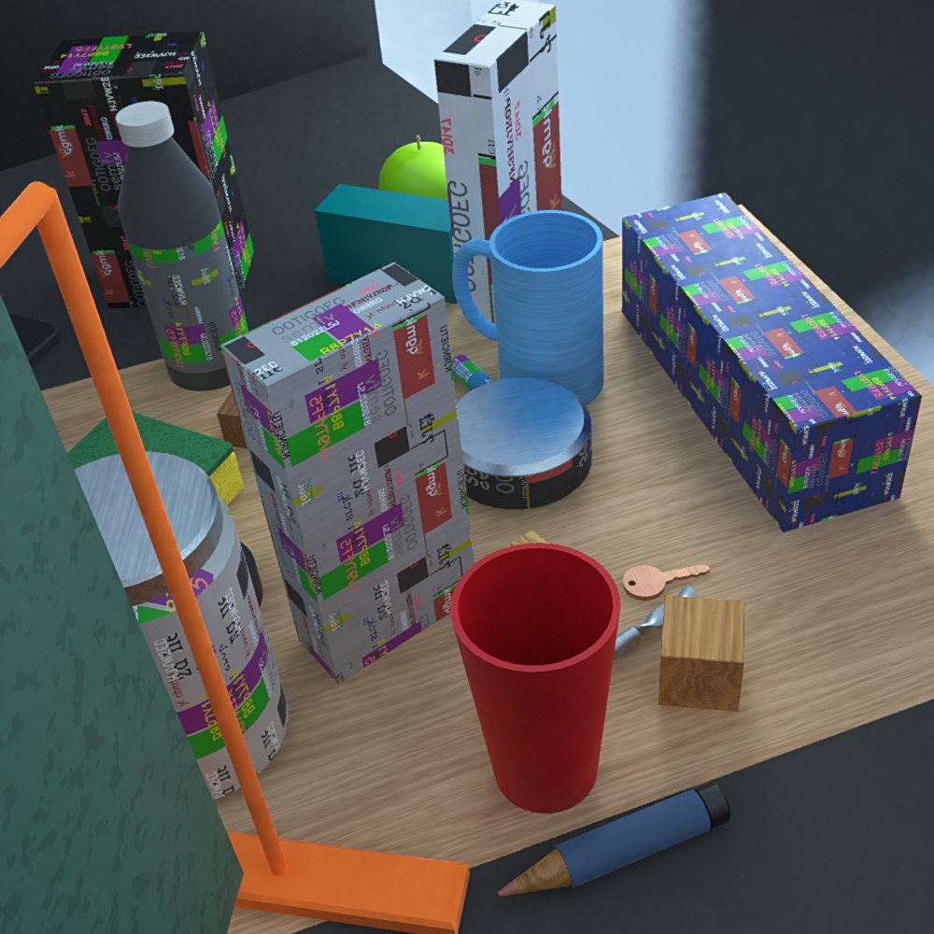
The bottle located at (x=177, y=249) or the box located at (x=358, y=462): which one is nearer the camera?
Answer:
box
Need to know the nearer one: the block located at (x=386, y=236) or pixel (x=525, y=842).
Answer:
pixel (x=525, y=842)
Let me know the depth of pixel (x=449, y=403). Answer in cm.
Answer:
56
i need the depth for pixel (x=209, y=825)
Answer in cm.
Answer:
42
Say the depth of pixel (x=327, y=669). Answer in cm.
Answer:
62
